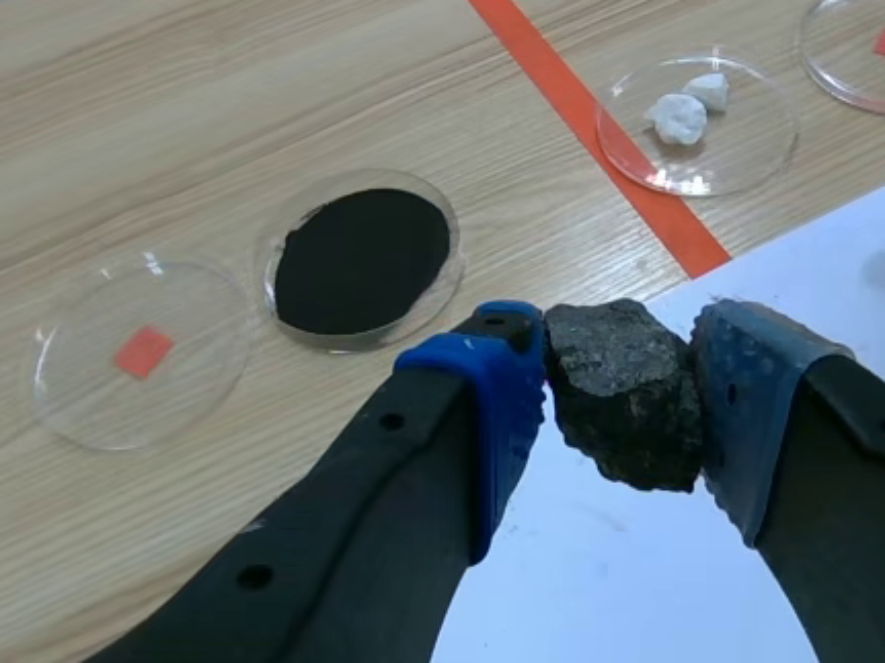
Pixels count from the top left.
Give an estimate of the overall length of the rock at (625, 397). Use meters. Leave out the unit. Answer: 0.035
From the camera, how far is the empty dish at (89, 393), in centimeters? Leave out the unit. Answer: 33.0
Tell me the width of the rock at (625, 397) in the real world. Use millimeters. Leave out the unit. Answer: 25
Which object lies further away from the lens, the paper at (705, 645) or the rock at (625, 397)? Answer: paper
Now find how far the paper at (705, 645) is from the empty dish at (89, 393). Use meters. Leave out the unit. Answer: 0.261
